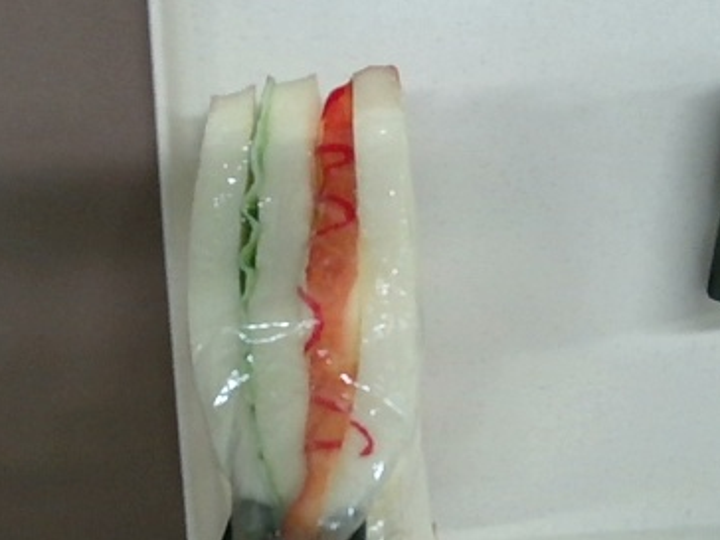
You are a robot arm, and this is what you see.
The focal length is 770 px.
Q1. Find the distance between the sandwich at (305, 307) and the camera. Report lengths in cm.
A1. 13.8 centimetres

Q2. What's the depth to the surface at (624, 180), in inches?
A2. 9.6 inches

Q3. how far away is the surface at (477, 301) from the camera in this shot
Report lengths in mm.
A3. 250 millimetres

